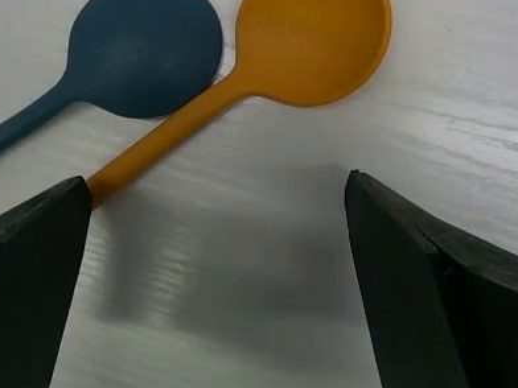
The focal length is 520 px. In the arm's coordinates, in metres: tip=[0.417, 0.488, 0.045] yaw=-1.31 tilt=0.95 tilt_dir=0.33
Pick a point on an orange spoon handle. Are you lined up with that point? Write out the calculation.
Orange spoon handle: at (189, 119)
Where the gripper would land if lowered straight down: (220, 185)
Offset right in the image ≈ -0.008 m
Offset up in the image ≈ 0.020 m
Image right, in the arm's axes = (cos(yaw), sin(yaw)) = (cos(-1.31), sin(-1.31)) = (0.258, -0.966)
Image up, in the arm's axes = (-sin(yaw), cos(yaw)) = (0.966, 0.258)
Move = offset right × image right + offset up × image up = -0.008 × (0.258, -0.966) + 0.020 × (0.966, 0.258) = (0.017, 0.013) m
New position = tip + move = (0.417, 0.488) + (0.017, 0.013) = (0.434, 0.501) m
Distance to move = √(0.017² + 0.013²) = 0.021 m
Lined up (within 0.02 m)? 0.021 ≥ 0.02, so no
